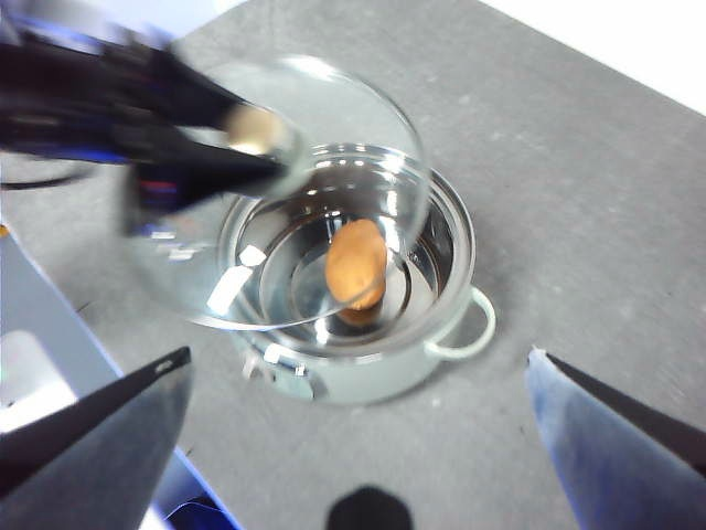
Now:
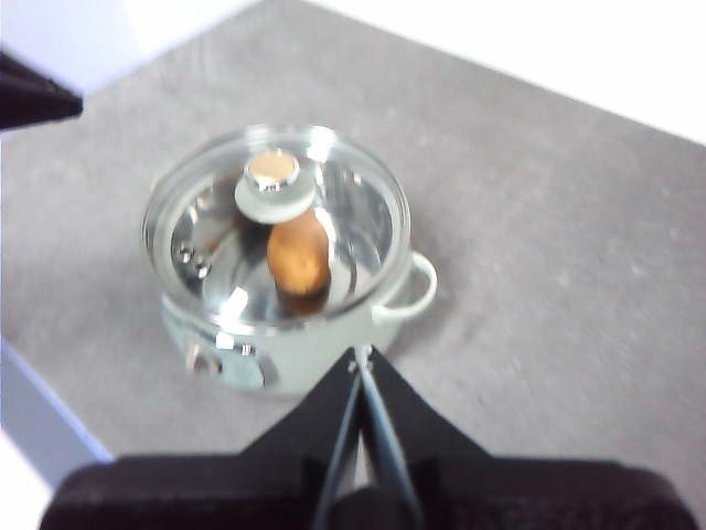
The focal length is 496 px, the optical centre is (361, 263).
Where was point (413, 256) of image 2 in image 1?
[472, 291]
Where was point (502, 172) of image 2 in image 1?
[577, 181]
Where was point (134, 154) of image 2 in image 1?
hidden
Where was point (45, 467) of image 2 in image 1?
hidden
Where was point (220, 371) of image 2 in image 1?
[273, 380]
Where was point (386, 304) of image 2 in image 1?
[440, 341]
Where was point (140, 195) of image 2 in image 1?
hidden
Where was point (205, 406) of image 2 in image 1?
[256, 400]
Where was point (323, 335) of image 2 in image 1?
[374, 367]
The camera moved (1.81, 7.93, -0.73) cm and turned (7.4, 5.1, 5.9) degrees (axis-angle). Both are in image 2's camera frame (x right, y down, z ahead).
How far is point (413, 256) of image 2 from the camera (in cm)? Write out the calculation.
Same point in image 1: (472, 291)
Lens distortion: small
With the camera's turn undone = (472, 291) rotated by (-7.4, -5.1, -5.9) degrees = (433, 346)
Disparity in y = 346 − 256 = 90 px
Pixels from centre = 346 − 263 = 83 px
Depth = (focal length × move down − pixels from centre × move ahead) ÷ disparity = (496 × 7.93 − 83 × (-0.73)) ÷ 90 = (3933.28 − (-60.59)) ÷ 90 = 3993.87 ÷ 90 = 44.4 cm
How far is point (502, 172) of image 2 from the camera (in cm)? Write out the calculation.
Same point in image 1: (577, 181)
Lens distortion: small
With the camera's turn undone = (577, 181) rotated by (-7.4, -5.1, -5.9) degrees = (518, 229)
Disparity in y = 229 − 172 = 57 px
Pixels from centre = 229 − 263 = -34 px
Depth = (focal length × move down − pixels from centre × move ahead) ÷ disparity = (496 × 7.93 − (-34) × (-0.73)) ÷ 57 = (3933.28 − 24.82) ÷ 57 = 3908.46 ÷ 57 = 68.6 cm
